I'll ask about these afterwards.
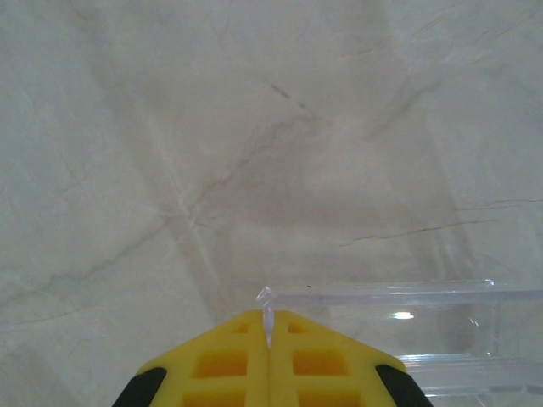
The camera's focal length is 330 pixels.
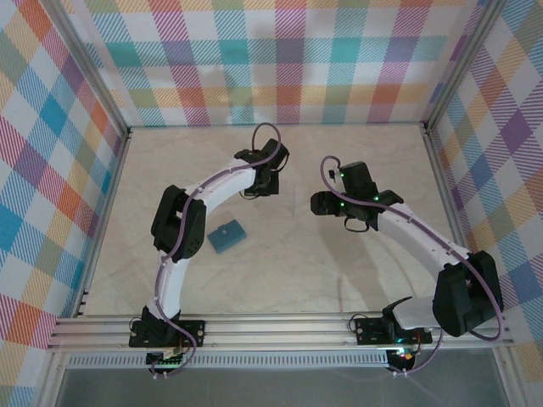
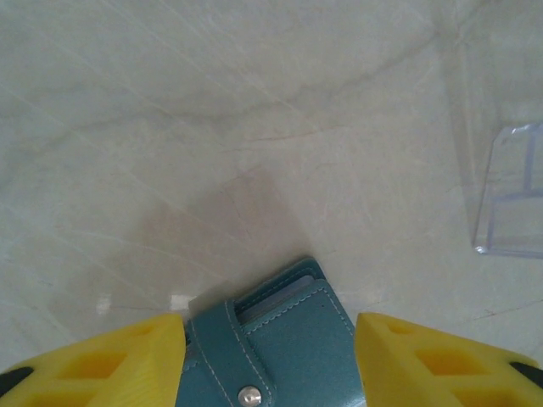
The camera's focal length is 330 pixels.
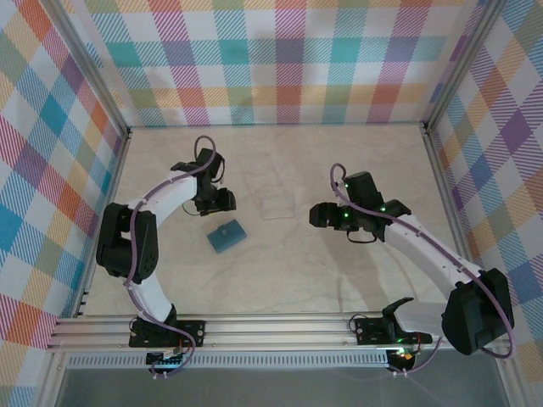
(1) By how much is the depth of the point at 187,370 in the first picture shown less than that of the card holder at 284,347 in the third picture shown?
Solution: 7.7 centimeters
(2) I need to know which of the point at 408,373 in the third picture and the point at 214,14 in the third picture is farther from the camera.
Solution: The point at 214,14 in the third picture
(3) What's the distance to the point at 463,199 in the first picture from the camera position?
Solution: 14.8 centimeters
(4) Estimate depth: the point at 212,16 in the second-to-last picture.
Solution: 11.9 centimeters
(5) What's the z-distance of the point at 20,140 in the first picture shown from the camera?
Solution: 14.8 centimeters
